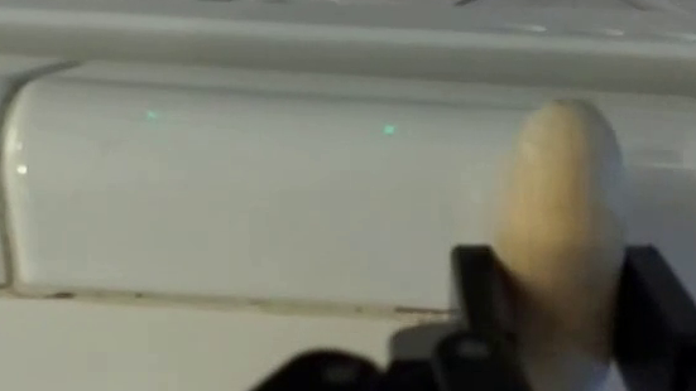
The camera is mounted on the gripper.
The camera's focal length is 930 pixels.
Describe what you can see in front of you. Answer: A blurry, tan object with a rounded top stands between black gripper jaws at the lower right. Behind it is a glossy white surface with a raised, rounded edge, a dark grimy line along its bottom and two small green spots of light.
How far back from the lens is point 436,47 (centimeters)? A rough figure will do. Say it as you would aloud. Answer: twenty-five centimetres
What's the distance from my viewpoint to the point at 564,169 (centimeters)? A rough figure will do. Say it as you would aloud. Answer: sixteen centimetres
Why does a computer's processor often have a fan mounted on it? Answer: The fan carries heat away so the processor doesn't overheat.
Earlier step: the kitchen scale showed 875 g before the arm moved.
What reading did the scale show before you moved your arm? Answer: 875 g
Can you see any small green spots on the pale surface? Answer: Yes, two of them.
How far does point 163,204 lie from the point of view of this shot (centimeters)? A rough figure will do. Say it as you would aloud. Answer: nineteen centimetres
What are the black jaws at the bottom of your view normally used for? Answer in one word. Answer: Gripping
